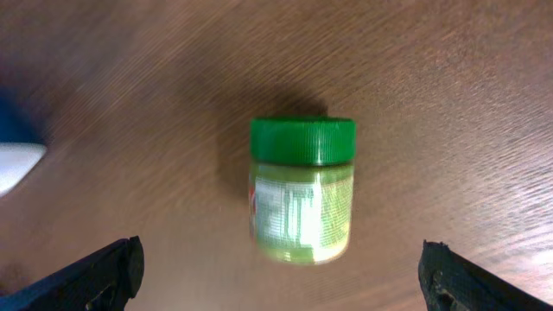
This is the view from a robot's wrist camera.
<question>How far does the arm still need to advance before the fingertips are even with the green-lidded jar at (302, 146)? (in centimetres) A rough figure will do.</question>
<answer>7</answer>
